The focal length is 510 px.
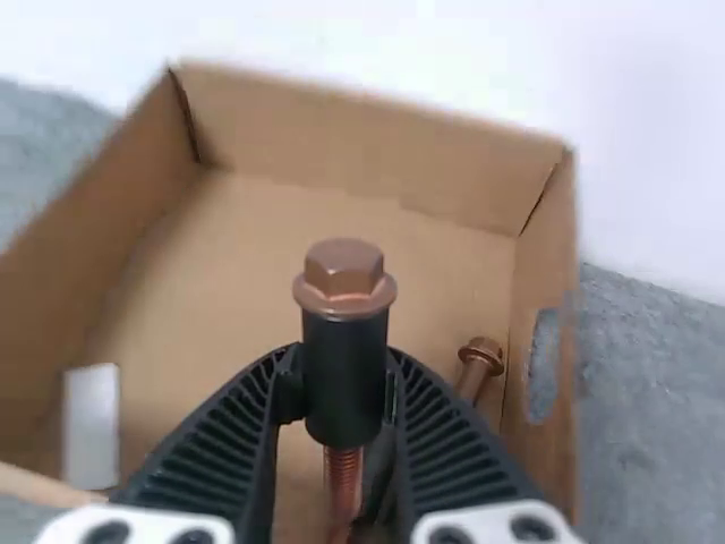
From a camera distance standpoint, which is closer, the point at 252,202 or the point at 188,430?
the point at 188,430

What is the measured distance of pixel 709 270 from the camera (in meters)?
0.279

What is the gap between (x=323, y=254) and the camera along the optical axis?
106 mm

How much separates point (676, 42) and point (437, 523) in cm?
21.1

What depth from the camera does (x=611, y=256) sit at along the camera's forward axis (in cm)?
29.2

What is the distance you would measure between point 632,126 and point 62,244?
0.817 ft

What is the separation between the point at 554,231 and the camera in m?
0.230

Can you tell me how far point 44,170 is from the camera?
0.958ft

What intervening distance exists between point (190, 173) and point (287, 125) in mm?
69

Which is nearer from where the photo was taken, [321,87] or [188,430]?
[188,430]

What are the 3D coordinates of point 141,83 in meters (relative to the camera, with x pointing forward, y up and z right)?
(0.306, 0.113, -0.139)

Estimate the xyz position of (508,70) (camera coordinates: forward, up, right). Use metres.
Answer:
(0.233, 0.092, 0.061)

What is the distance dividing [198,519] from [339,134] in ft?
0.718

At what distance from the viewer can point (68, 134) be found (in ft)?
1.018

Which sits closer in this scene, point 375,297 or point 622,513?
point 375,297

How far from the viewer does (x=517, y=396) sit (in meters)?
0.217

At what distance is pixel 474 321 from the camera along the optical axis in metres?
0.260

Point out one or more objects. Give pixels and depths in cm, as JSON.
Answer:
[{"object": "cardboard box", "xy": [228, 261], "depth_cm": 26.8}, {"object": "copper bolt", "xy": [343, 296], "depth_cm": 10.5}, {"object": "white strip", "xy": [88, 424], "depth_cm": 21.3}]
